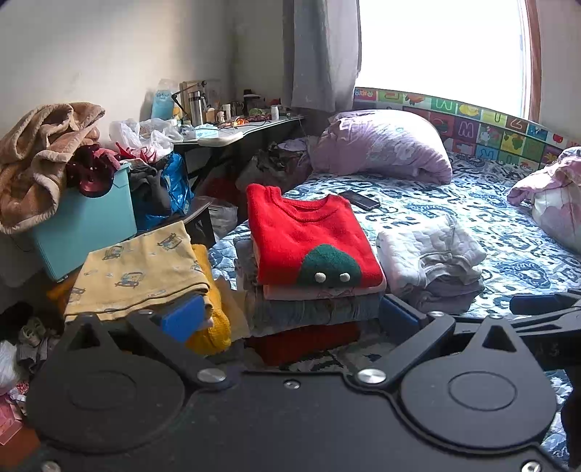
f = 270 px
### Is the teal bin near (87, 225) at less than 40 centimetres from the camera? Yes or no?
No.

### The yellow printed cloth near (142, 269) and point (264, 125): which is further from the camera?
Point (264, 125).

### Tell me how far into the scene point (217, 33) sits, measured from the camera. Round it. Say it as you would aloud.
One hundred fifty-six centimetres.

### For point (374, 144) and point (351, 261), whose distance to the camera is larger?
Point (374, 144).

